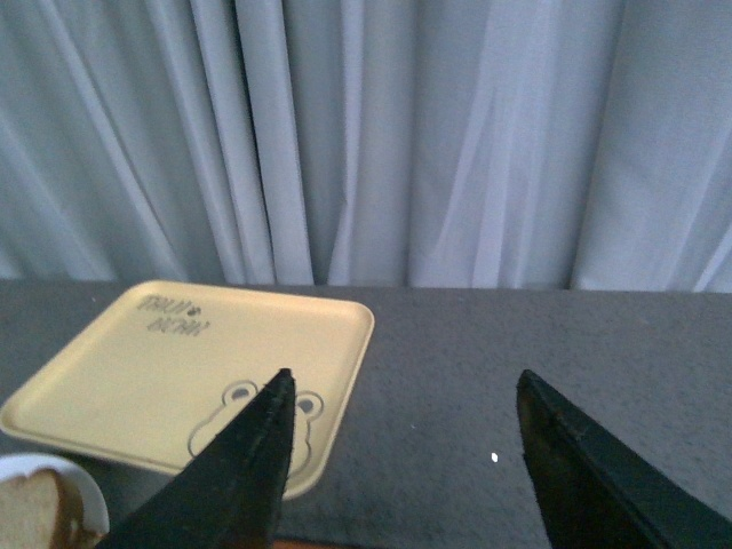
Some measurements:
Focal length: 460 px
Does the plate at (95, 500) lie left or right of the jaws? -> left
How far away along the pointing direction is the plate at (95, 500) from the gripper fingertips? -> Roughly 5.0 in.
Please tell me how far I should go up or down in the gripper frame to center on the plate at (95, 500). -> 9.2 in down.
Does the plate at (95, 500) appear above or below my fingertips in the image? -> Below.
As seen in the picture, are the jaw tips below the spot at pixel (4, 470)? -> No.
